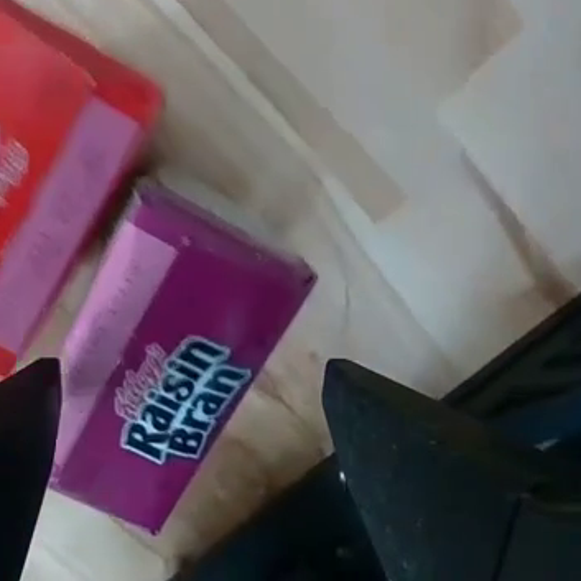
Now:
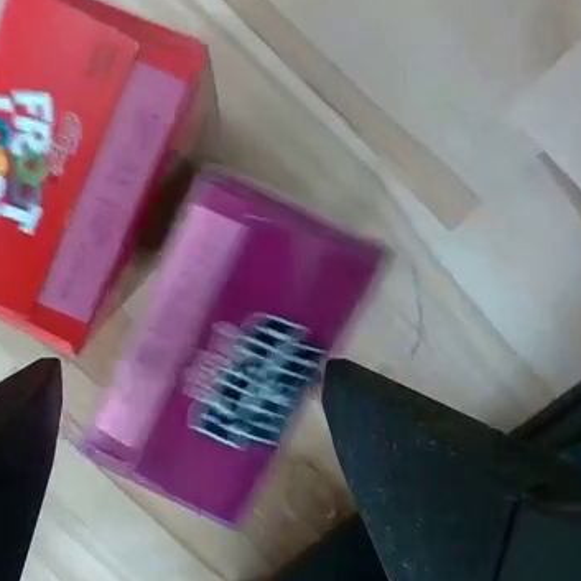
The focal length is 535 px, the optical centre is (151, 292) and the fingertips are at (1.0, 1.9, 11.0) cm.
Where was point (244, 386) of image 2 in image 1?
[174, 406]
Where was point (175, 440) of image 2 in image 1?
[103, 457]
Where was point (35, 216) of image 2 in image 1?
out of view
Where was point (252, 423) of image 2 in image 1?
[181, 441]
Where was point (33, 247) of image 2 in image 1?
out of view
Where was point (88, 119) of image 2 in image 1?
[34, 151]
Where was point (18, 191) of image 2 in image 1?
out of view
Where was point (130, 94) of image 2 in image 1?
[80, 130]
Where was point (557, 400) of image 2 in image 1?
[466, 381]
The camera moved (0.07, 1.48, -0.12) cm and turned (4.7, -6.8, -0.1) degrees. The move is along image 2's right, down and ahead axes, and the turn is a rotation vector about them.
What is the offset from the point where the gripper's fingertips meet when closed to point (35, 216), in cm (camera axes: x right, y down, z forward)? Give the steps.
Match in image 1: out of view, so can't triangulate
Depth ≈ 11.1 cm
Right of the camera = (x - centre x) * depth / focal length = (35 - 151) * 11.1 / 535 = -2.4 cm
Down from the camera = (y - centre y) * depth / focal length = (216 - 292) * 11.1 / 535 = -1.6 cm
Offset = (right, down, depth) - fingertips = (-2.4, -1.6, 11.1) - (1.0, 1.9, 11.0) = (-3.4, -3.5, 0.1) cm
Between the fingers? no
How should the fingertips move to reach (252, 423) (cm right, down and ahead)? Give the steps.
Match in image 1: (181, 441)
Lens distortion: small
With the camera's turn undone = (181, 441) rotated by (-4.7, 6.8, 0.1) degrees = (247, 492)
Shift in y = 492 - 423 = 69 px
Pixels from centre = 492 - 292 = 200 px
Depth = (focal length * move down - pixels from centre * move ahead) / shift = (535 * 1.48 - 200 * (-0.12)) / 69 = (791.8 - (-24)) / 69 = 815.8 / 69 = 11.8 cm
Right of the camera = (x - centre x) * depth / focal length = (252 - 151) * 11.8 / 535 = 2.2 cm
Down from the camera = (y - centre y) * depth / focal length = (423 - 292) * 11.8 / 535 = 2.9 cm
Offset = (right, down, depth) - fingertips = (2.2, 2.9, 11.8) - (1.0, 1.9, 11.0) = (1.2, 1.0, 0.8) cm
Between the fingers? maybe
